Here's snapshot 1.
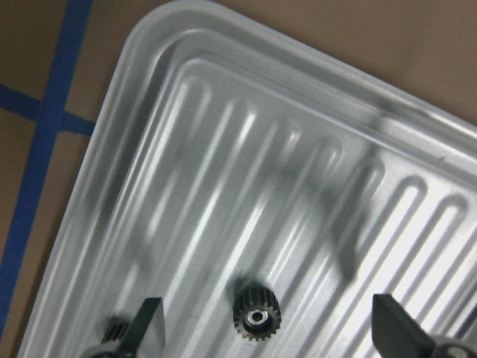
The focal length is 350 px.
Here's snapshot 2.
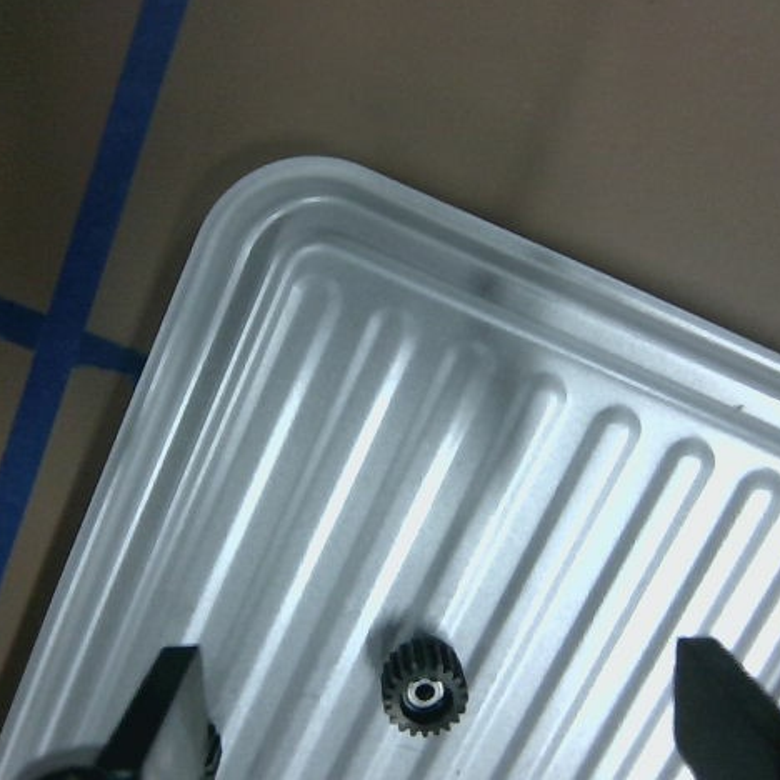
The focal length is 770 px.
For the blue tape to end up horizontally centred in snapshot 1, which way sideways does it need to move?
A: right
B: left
A: right
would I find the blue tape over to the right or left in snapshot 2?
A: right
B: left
B: left
